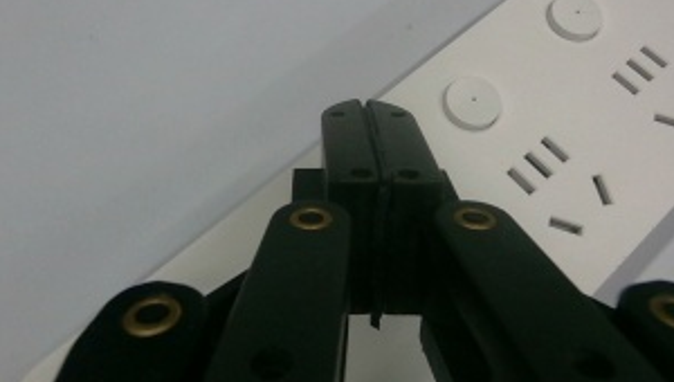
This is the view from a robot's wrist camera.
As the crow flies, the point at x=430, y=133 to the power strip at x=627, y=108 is 5.3 centimeters.
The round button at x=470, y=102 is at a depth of 12.4 centimeters.
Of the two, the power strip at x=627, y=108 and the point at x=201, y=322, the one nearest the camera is the point at x=201, y=322.
